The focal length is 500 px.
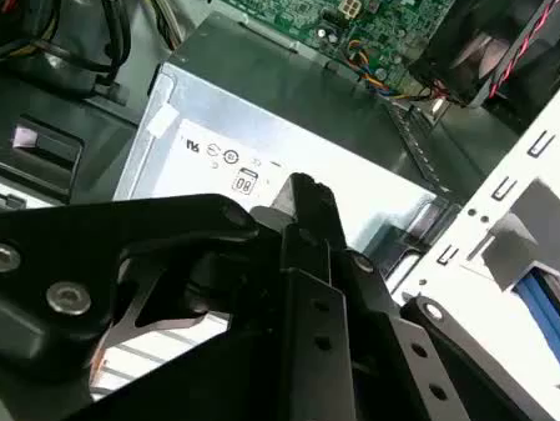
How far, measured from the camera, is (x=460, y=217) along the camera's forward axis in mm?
212

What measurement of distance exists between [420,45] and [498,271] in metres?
0.20

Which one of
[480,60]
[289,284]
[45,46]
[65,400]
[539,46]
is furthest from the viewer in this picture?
[45,46]

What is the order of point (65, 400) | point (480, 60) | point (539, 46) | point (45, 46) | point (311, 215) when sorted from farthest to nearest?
point (45, 46) > point (480, 60) > point (539, 46) > point (311, 215) > point (65, 400)

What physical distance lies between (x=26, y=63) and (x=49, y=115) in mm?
46

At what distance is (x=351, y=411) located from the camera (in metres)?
0.07

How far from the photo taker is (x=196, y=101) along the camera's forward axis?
205mm

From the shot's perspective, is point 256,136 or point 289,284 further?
point 256,136

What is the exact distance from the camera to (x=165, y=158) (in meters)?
0.22

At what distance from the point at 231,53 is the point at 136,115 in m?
0.13

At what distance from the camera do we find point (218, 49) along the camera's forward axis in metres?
0.25

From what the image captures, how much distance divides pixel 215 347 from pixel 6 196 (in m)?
0.18

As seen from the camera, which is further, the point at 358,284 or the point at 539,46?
the point at 539,46

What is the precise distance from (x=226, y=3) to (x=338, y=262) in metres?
0.25

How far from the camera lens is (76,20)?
329 millimetres

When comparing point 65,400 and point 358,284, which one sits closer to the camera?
point 65,400

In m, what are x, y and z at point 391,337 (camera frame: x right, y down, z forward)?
(0.021, 0.024, 0.093)

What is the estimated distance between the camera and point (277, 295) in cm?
9.8

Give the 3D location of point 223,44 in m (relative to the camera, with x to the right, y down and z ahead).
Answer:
(-0.030, -0.089, 0.268)

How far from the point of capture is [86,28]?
1.092 feet

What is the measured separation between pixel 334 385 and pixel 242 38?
0.27 metres

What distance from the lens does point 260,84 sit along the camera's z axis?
23.5 centimetres

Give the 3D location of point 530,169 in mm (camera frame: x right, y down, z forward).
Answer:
(101, -16, 200)
